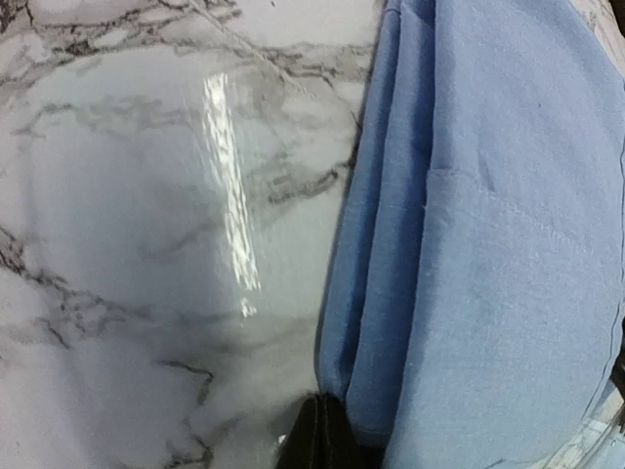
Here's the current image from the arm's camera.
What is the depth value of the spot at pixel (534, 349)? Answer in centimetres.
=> 13 cm
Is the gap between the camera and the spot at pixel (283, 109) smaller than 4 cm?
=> No
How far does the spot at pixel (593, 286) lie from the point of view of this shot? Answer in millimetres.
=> 153 mm
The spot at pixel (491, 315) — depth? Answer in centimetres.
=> 12 cm
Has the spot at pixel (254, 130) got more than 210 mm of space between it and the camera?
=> No
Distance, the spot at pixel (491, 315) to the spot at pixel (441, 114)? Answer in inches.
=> 3 in
